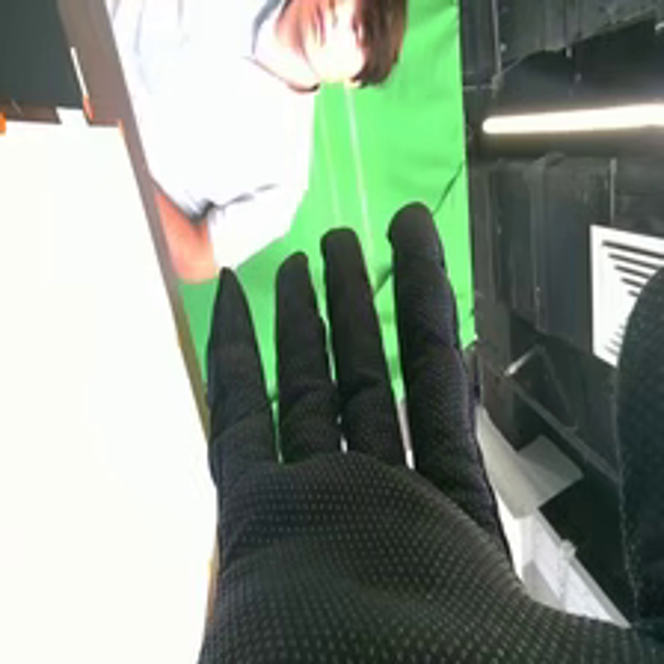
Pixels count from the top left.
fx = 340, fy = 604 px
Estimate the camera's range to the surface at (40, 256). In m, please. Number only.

0.22

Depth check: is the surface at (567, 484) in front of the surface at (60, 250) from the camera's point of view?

No

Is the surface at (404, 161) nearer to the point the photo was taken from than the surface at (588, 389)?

Yes

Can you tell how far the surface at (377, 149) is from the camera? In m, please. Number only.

1.34

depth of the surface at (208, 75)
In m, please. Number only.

0.77

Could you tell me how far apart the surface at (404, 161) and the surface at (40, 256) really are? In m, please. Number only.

1.31

